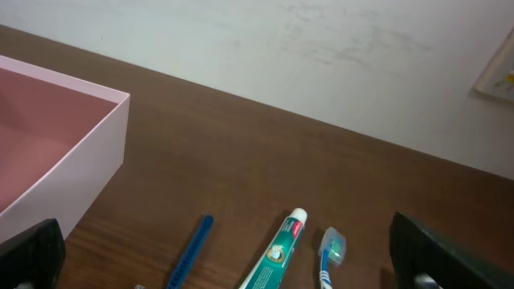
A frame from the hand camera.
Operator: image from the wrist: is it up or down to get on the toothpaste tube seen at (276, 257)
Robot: Down
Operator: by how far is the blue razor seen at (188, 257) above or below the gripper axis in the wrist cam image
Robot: 6.1 inches down
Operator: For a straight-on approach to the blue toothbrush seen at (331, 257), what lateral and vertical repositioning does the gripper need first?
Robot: 4.6 inches to the right, then 7.3 inches down
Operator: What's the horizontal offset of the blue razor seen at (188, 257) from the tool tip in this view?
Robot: 0.9 inches to the left
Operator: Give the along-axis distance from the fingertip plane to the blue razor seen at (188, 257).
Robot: 5.2 inches
